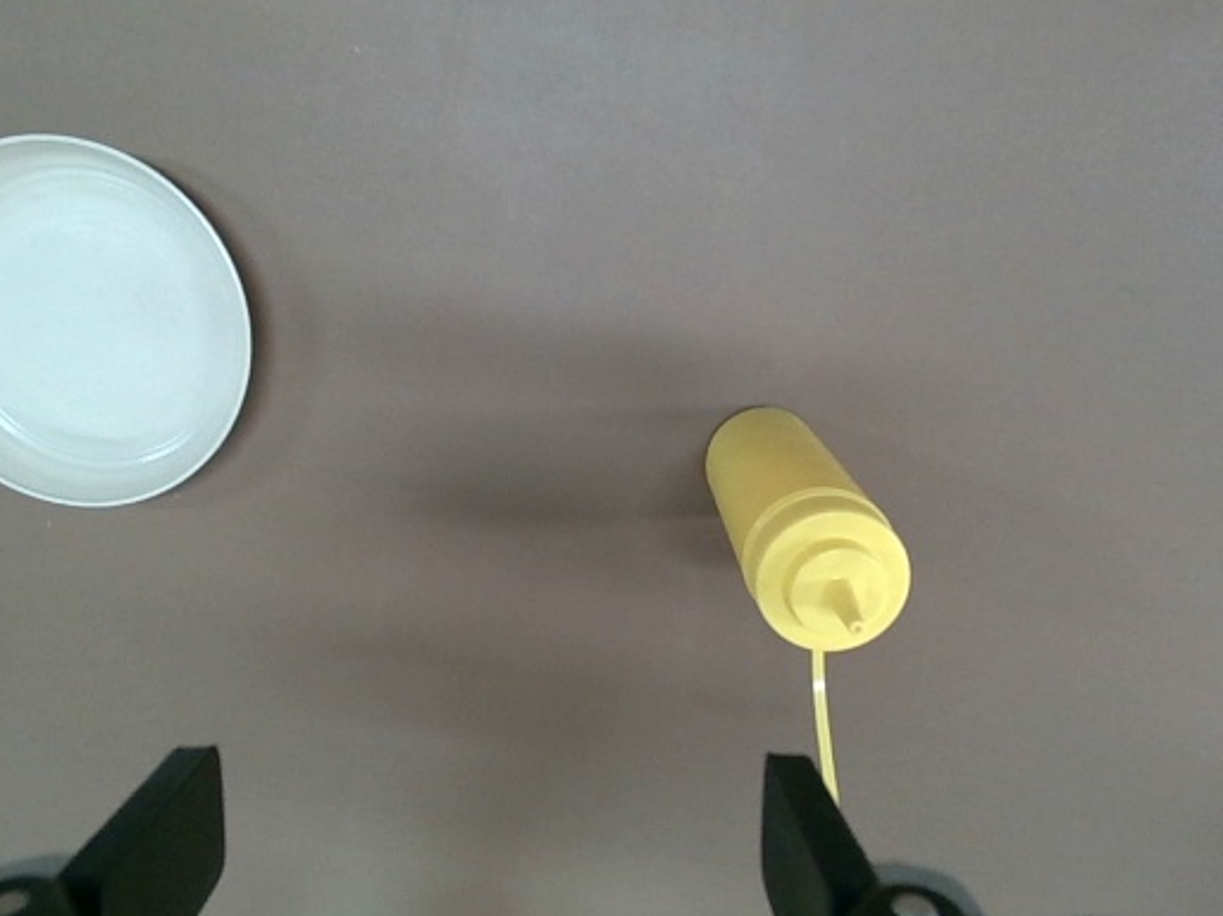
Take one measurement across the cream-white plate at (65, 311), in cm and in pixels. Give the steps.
Actual span ≈ 19.8 cm
Opposite edges: (66, 137), (66, 502)
Span in pixels = 502 − 137 = 365 px
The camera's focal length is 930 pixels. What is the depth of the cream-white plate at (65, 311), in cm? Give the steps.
Depth = focal length × actual span ÷ span in pixels = 930 × 19.8 ÷ 365 = 50.4 cm
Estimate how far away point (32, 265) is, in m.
0.499
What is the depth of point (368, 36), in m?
0.469
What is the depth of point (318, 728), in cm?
57.5
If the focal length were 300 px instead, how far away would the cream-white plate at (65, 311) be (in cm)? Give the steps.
Depth = focal length × actual span ÷ span in pixels = 300 × 19.8 ÷ 365 = 16.3 cm
